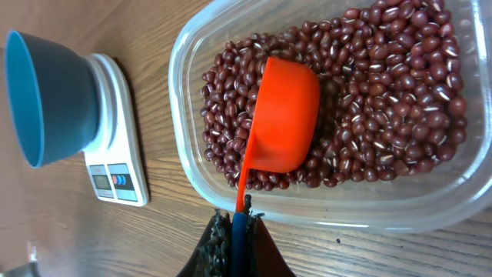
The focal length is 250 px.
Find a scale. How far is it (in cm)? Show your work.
Pixel: (111, 153)
Opposite edges: (94, 54), (121, 203)
Size in the image = sqrt((121 - 94)^2 + (203 - 54)^2) = 151 px
Actual size ≈ 21.3 cm
Depth = focal length * actual size / size in the image = 250 * 21.3 / 151 = 35.3 cm
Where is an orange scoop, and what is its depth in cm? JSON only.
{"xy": [287, 101], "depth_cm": 11.8}
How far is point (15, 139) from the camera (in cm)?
89.4
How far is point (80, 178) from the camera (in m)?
0.509
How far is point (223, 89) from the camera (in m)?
0.159
